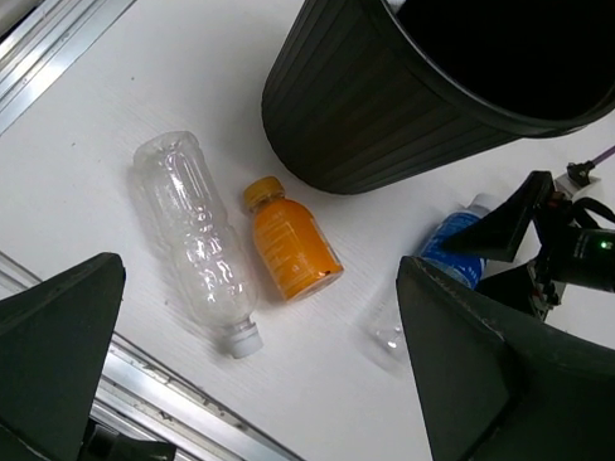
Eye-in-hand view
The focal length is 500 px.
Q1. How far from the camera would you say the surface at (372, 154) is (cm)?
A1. 40.8

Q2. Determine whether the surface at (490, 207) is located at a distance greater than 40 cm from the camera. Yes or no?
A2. Yes.

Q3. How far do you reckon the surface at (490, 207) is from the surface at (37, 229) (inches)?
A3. 19.7

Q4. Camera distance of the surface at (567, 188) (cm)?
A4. 53.6

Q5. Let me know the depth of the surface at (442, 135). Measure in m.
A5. 0.343

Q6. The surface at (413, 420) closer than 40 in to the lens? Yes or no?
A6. Yes.

